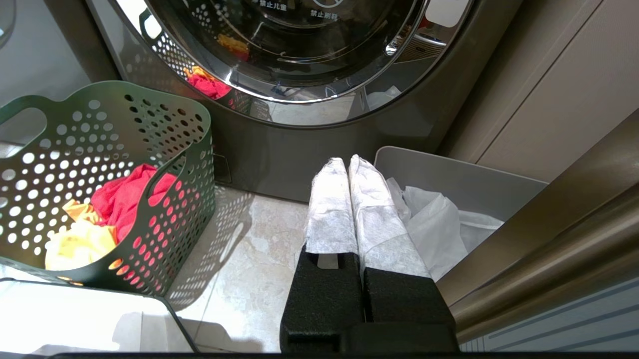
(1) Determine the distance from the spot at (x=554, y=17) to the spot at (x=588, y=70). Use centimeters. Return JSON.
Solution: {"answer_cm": 8.9}
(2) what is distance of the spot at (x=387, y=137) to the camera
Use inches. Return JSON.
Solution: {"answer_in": 25.3}
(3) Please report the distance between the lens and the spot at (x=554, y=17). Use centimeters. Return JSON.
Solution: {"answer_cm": 42.3}
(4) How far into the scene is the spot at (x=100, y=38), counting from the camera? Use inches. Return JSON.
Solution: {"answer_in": 24.9}
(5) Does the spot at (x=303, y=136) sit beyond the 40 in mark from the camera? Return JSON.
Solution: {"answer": false}
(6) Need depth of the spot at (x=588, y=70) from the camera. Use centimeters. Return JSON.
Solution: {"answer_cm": 44.2}
